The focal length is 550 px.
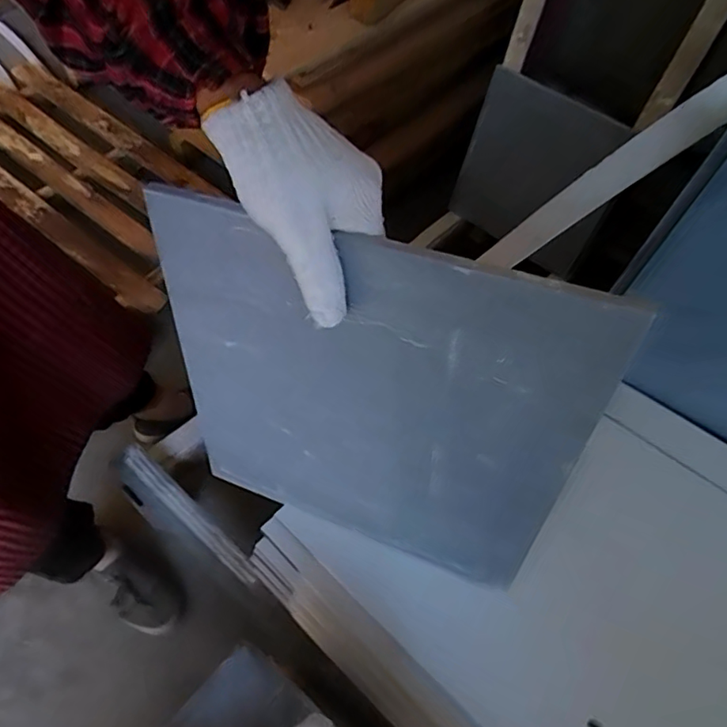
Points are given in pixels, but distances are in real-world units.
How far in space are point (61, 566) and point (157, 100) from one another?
0.741 meters

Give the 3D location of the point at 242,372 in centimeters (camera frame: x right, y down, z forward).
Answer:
(-9.5, 0.8, 43.0)

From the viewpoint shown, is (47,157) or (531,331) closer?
(531,331)

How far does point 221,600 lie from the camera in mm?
896

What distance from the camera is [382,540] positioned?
19.74 inches

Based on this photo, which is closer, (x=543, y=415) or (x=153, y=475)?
(x=543, y=415)

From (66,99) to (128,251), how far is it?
61.1 cm

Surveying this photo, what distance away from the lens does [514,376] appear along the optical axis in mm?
326

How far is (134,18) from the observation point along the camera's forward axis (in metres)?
0.272

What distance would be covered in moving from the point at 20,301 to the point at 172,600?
23.42 inches

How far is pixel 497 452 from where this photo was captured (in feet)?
1.209

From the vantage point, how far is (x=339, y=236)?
12.40 inches

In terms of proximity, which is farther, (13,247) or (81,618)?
(81,618)

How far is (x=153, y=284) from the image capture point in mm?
1238

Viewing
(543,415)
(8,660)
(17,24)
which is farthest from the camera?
(17,24)

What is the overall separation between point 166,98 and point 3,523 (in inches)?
18.92

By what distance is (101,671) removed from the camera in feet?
2.798

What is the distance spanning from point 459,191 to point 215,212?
1.083m

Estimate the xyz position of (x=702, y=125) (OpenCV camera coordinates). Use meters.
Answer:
(0.272, -0.190, 0.468)

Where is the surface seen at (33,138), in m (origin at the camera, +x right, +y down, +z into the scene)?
(-0.871, -0.593, 1.458)

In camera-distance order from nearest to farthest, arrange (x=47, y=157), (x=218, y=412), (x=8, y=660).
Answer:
(x=218, y=412), (x=8, y=660), (x=47, y=157)

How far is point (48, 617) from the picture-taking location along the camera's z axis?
882 mm

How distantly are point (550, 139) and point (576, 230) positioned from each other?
1.787 feet
